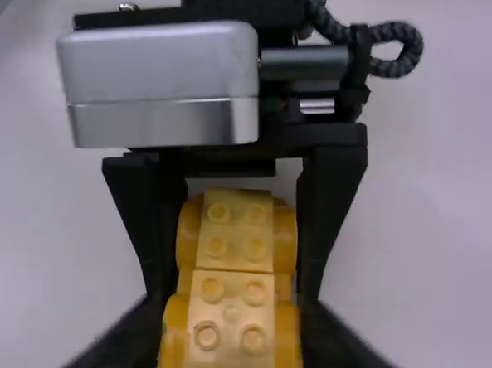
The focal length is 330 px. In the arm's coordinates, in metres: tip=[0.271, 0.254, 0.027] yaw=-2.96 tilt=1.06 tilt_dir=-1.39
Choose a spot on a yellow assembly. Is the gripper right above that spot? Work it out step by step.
Yellow assembly: pixel (231, 316)
Where the gripper would land: (230, 325)
Error right in the image ≈ 0.000 m
Error up in the image ≈ 0.004 m
Image right, in the arm's axes = (cos(yaw), sin(yaw)) = (cos(-2.96), sin(-2.96)) = (-0.984, -0.181)
Image up, in the arm's axes = (-sin(yaw), cos(yaw)) = (0.181, -0.984)
Move = error right × image right + error up × image up = 0.000 × (-0.984, -0.181) + 0.004 × (0.181, -0.984) = (0.001, -0.004) m
Goal = tip + move = (0.271, 0.254) + (0.001, -0.004) = (0.272, 0.250) m
Length of the move = √(0.001² + (-0.004)²) = 0.004 m
Lined up (within 0.02 m)? 0.004 < 0.02, so yes
